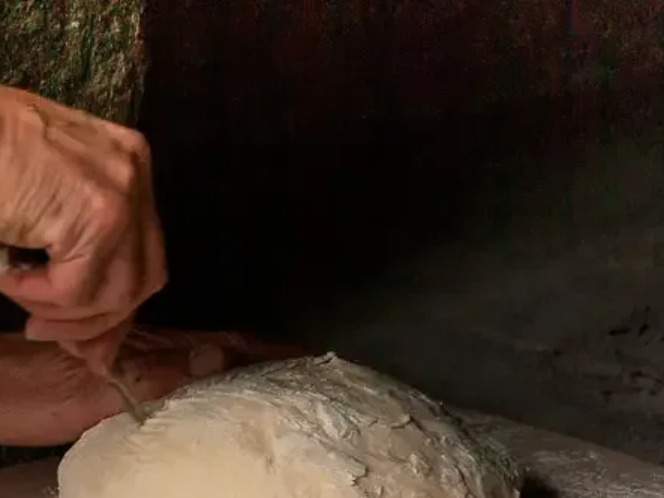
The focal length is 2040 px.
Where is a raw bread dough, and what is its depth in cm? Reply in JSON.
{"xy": [288, 485], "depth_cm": 102.6}
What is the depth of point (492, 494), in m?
1.063
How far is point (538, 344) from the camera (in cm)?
151.4
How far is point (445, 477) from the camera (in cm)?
104.9
